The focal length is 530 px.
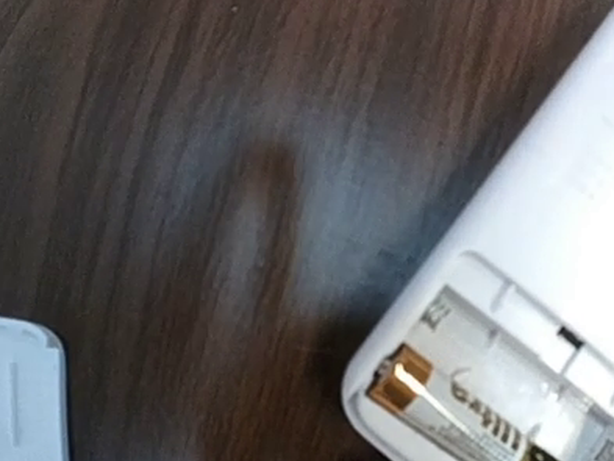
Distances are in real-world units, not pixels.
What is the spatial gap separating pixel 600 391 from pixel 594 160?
0.129 ft

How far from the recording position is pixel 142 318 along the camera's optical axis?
98 mm

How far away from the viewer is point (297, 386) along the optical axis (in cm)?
9.4

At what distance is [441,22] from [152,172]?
6.7 cm

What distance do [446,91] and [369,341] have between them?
0.053 metres

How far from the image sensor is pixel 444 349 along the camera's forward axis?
79 mm

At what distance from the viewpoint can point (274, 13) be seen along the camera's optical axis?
10.6 centimetres

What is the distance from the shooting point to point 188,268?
99 mm

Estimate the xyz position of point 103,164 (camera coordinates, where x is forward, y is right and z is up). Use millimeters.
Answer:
(103, -42, 14)

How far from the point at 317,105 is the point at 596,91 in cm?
5.2

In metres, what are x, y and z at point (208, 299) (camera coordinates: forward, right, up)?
(0.098, -0.019, -0.013)

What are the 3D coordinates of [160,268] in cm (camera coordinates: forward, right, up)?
(9.9, -2.8, -0.7)

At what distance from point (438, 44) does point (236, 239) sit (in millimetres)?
57

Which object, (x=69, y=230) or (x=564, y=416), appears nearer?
(x=564, y=416)

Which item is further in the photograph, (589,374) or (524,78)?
(524,78)

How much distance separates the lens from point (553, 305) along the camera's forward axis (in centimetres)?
7.7

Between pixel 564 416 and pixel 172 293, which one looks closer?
pixel 564 416

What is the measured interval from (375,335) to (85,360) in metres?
0.059

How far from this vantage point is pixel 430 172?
3.89 inches

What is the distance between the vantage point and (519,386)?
7.8cm

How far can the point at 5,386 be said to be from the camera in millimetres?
95
